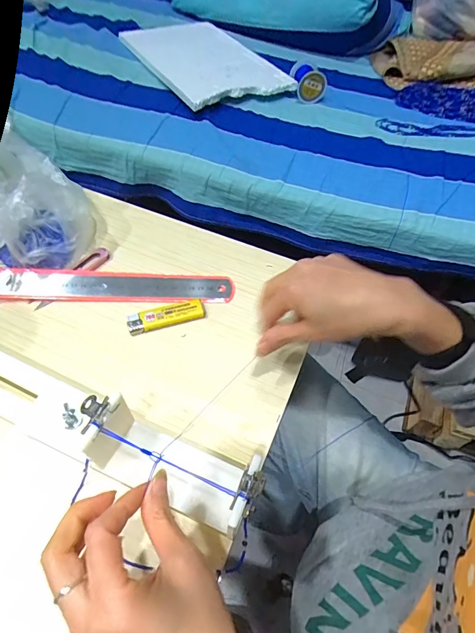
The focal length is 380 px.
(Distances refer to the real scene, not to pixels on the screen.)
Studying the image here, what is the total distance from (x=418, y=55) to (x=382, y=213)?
1.685 ft

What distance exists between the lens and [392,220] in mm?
588

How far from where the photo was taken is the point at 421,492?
1.294 feet

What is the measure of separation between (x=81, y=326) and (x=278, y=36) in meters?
0.835

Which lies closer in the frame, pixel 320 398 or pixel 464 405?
pixel 464 405

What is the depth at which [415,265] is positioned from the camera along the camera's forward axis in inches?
24.48

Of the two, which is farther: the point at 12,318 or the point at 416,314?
the point at 12,318

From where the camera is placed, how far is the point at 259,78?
71.7 cm

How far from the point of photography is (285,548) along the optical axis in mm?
698

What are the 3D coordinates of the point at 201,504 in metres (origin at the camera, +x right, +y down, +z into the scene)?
(-0.027, 0.144, 0.292)

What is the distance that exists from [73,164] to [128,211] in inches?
11.79

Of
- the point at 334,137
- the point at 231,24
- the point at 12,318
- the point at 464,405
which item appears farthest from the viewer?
the point at 231,24

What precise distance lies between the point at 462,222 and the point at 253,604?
2.364 feet

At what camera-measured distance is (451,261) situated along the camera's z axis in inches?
23.41

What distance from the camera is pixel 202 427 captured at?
0.347 m

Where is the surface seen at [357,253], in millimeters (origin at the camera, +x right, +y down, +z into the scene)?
(202, -106, 644)

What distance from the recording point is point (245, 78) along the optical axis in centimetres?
72.7

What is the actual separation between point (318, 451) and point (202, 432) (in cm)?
19.2

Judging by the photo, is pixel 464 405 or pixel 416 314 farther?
pixel 464 405

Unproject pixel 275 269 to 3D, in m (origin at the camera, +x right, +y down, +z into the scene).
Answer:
(0.046, -0.057, 0.463)

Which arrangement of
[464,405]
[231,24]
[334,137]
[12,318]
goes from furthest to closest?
[231,24] → [334,137] → [12,318] → [464,405]

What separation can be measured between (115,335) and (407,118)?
0.681 meters

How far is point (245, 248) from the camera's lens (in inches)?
18.92
